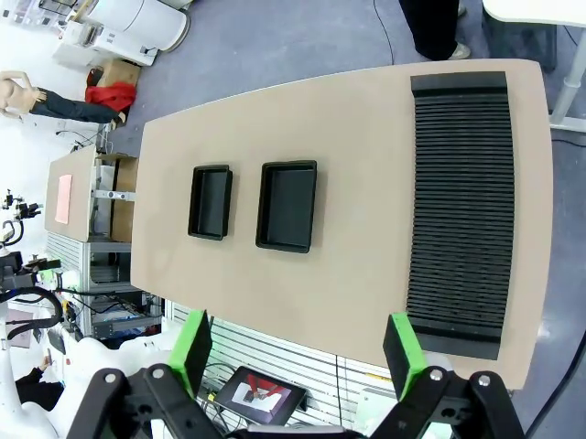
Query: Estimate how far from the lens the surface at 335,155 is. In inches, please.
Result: 26 inches.
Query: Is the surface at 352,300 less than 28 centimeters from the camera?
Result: No.
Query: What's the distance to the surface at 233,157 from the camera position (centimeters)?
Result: 82 centimeters.
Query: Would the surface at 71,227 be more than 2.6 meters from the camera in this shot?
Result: No.
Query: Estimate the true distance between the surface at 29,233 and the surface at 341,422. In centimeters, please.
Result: 335 centimeters.
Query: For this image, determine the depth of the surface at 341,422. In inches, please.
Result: 30 inches.
